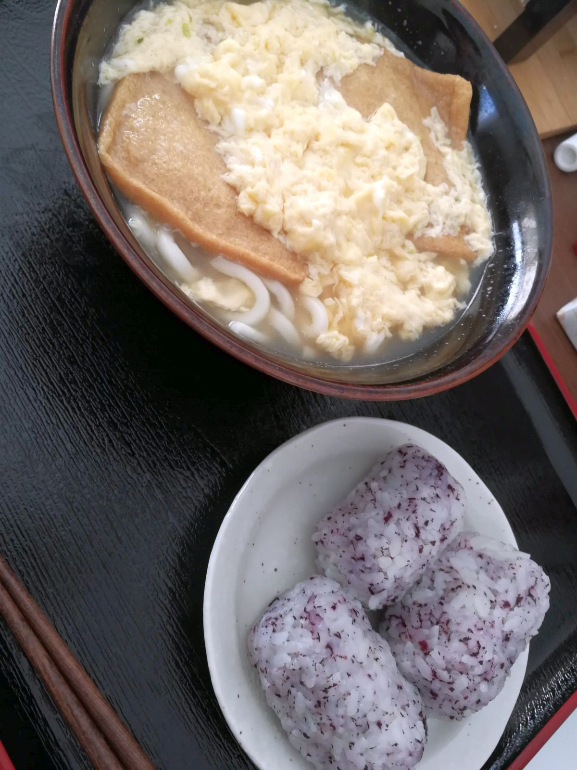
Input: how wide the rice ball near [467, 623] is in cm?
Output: 6.1 centimeters
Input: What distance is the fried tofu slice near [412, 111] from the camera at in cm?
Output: 34.5 centimeters
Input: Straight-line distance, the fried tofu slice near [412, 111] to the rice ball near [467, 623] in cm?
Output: 20.4 centimeters
